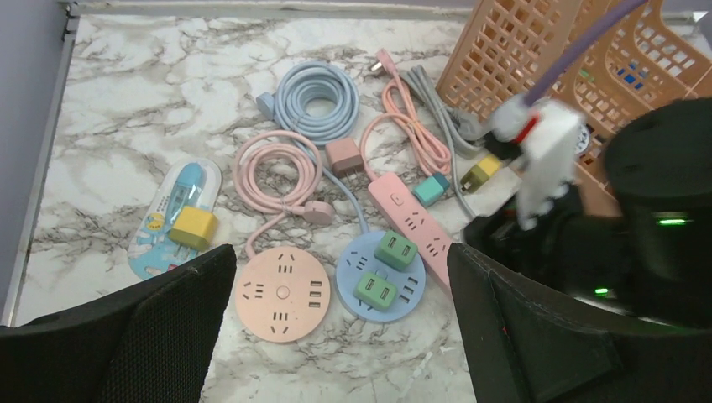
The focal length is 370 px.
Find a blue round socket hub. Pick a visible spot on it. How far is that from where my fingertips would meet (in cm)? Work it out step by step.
Where the fingertips would meet: pixel (341, 251), depth: about 14.9 cm
Blue round socket hub: pixel (357, 264), depth: about 43.6 cm
Ahead = object depth - fingertip depth = 43.6 - 14.9 = 28.7 cm
Right of the fingertips: about 0.5 cm
Down from the fingertips: about 5.1 cm
Total distance = sqrt(ahead^2 + right^2 + down^2) = sqrt(28.7^2 + 0.5^2 + 5.1^2) = 29.2 cm
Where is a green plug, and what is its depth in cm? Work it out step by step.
Position in the image: (374, 291)
Edge pixels: (359, 282), (392, 301)
Apparent size = sqrt((392 - 359)^2 + (301 - 282)^2) = 38 px
Physical size: about 3.9 cm
Distance = focal length * physical size / apparent size = 370 * 3.9 / 38 = 38.0 cm
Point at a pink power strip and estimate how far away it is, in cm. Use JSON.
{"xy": [406, 214], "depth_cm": 46.6}
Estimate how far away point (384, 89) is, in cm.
54.5
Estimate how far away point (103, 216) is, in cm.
45.0
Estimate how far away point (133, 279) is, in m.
0.428
